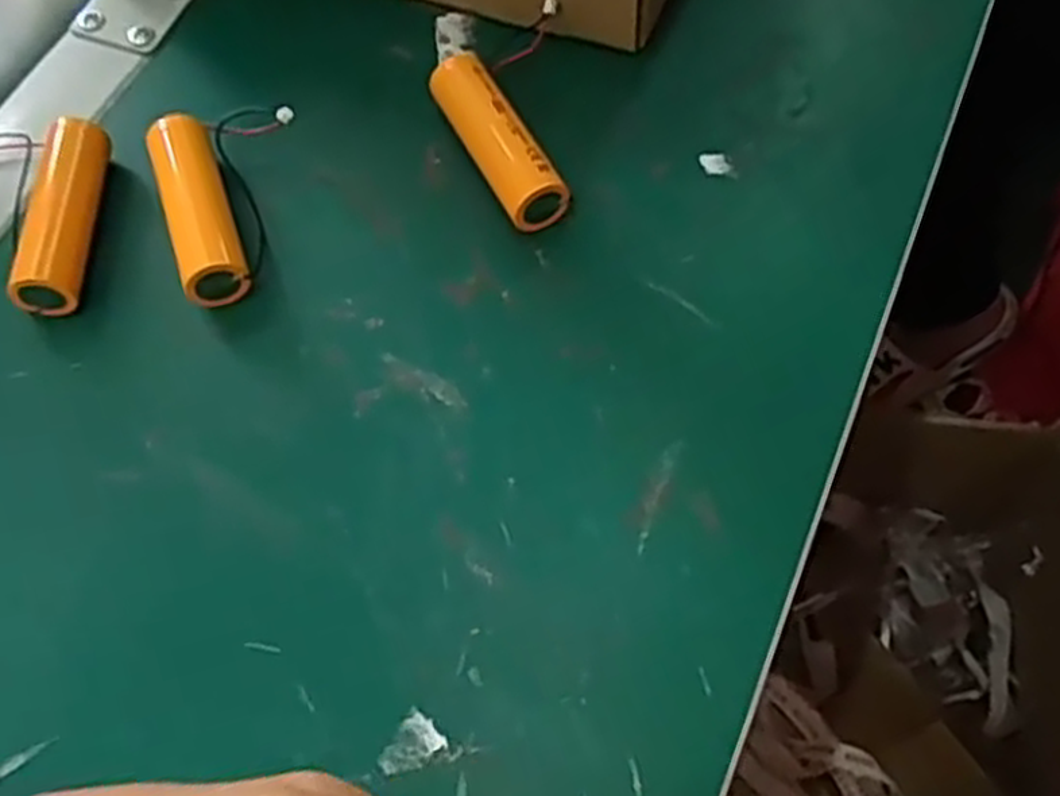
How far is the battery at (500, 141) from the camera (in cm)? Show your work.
Edges: (444, 60), (553, 225)
Actual size ≈ 7.0 cm
Size in the image = sqrt((553 - 444)^2 + (225 - 60)^2) = 198 px
Focal length ≈ 1030 px
Distance = focal length * actual size / size in the image = 1030 * 7.0 / 198 = 36.4 cm
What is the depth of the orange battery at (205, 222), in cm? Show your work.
Edges: (166, 114), (224, 306)
Actual size ≈ 7.0 cm
Size in the image = sqrt((224 - 166)^2 + (306 - 114)^2) = 201 px
Distance = focal length * actual size / size in the image = 1030 * 7.0 / 201 = 35.9 cm
